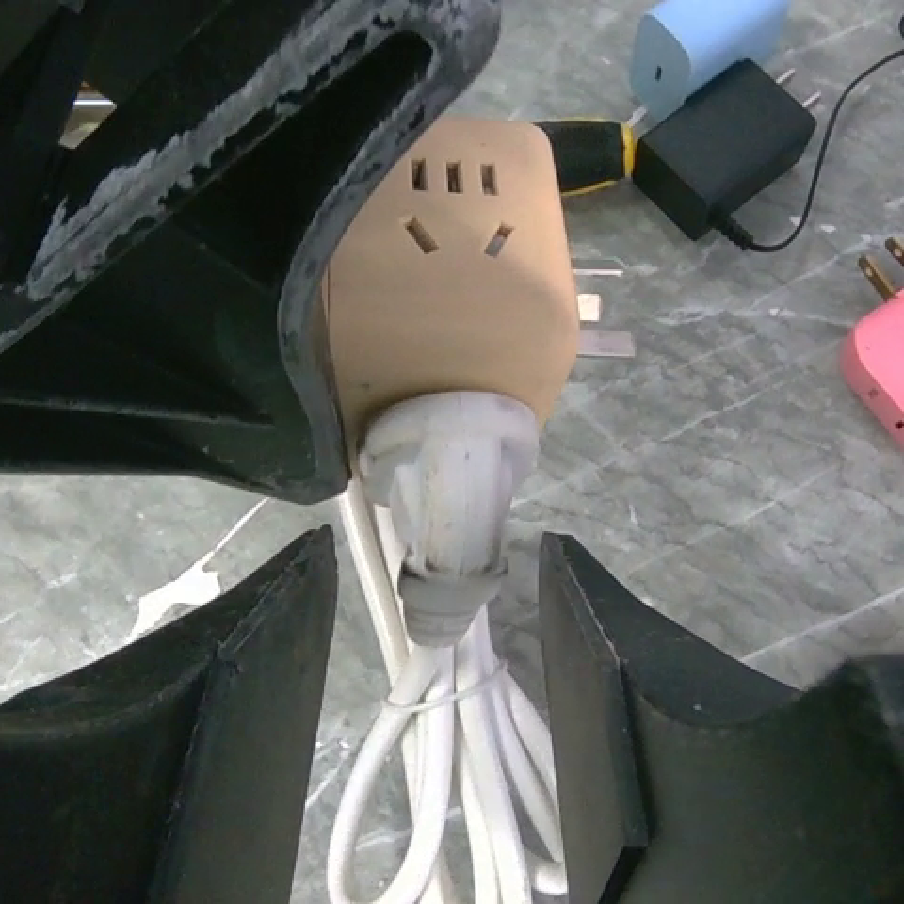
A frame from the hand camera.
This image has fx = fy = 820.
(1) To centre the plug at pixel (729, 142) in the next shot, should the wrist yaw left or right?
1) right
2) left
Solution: 1
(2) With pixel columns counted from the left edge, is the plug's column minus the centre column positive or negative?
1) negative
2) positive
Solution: 2
